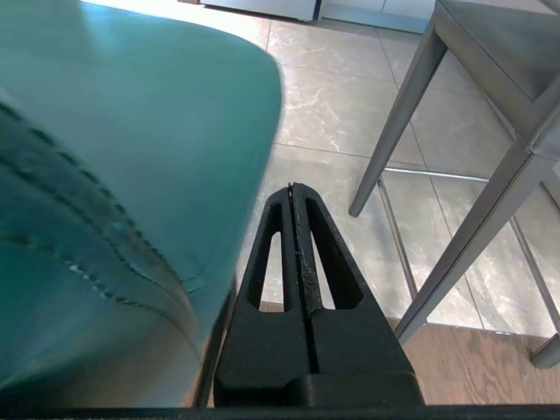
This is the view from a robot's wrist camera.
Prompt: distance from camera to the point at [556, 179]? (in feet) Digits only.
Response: 4.5

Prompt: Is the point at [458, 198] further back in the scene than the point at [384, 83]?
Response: Nope

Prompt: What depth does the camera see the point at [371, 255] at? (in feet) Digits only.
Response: 3.5

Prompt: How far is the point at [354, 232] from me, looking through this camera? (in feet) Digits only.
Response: 3.7

